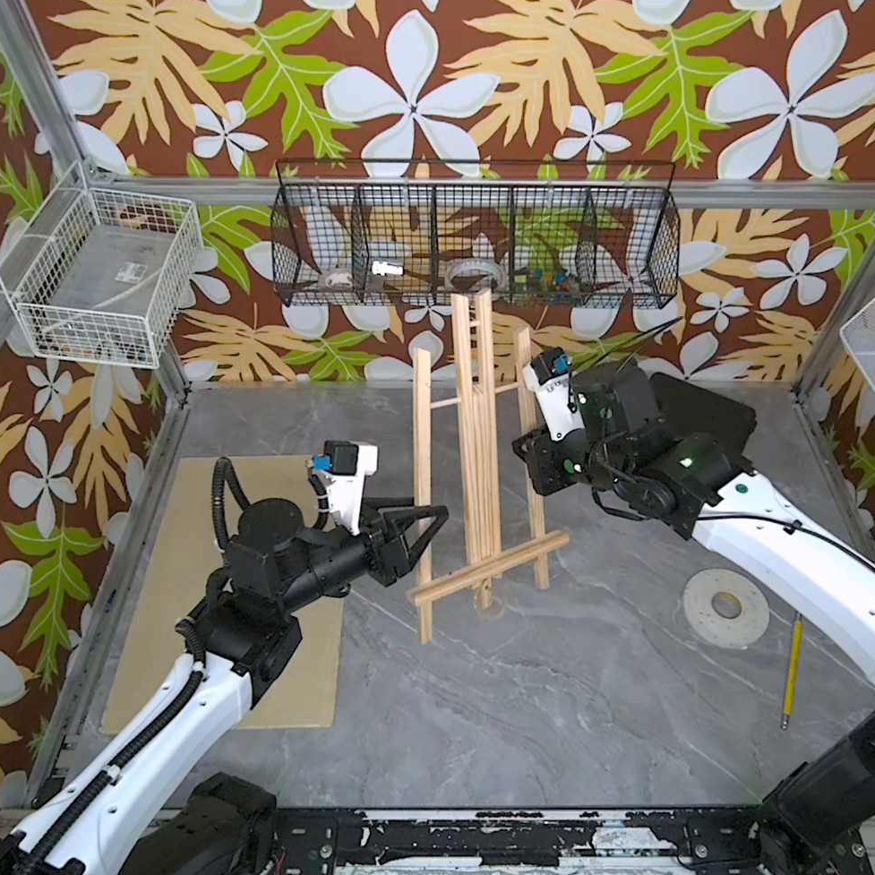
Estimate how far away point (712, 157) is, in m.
0.924
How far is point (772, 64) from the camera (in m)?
0.830
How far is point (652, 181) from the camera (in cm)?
94.5
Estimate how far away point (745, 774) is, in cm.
81.7
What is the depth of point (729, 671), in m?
0.897
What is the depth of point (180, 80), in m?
0.845
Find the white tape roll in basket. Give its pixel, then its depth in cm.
(475, 272), 100.0 cm
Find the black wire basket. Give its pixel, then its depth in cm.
(360, 232), 98.3 cm
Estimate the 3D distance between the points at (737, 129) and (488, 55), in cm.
35.6
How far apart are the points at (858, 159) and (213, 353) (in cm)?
109.1
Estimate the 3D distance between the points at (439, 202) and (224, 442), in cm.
55.3
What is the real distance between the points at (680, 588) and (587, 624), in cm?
15.0
